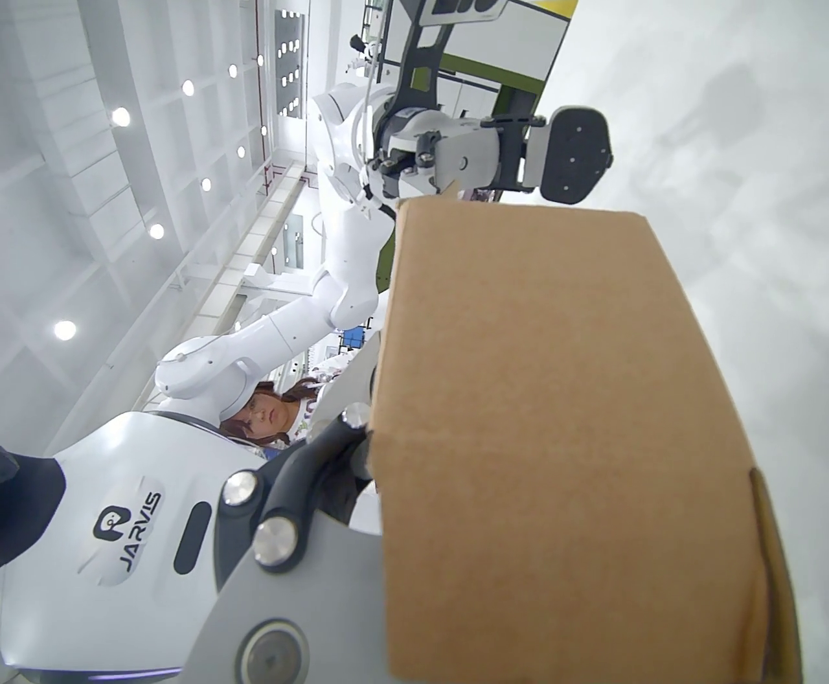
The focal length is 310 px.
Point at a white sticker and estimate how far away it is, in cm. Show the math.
Location: (119, 533)
Edge pixels: (96, 583), (140, 477)
Size in pixels = √((140 − 96)² + (583 − 477)²) = 115 px
Actual size ≈ 10.0 cm
Distance from the camera = focal length × actual size / size in pixels = 310 × 10.0 / 115 = 27.0 cm
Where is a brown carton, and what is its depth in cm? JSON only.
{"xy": [579, 521], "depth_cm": 5.2}
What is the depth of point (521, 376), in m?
0.07
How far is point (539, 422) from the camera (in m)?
0.06
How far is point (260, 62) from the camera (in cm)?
584.5
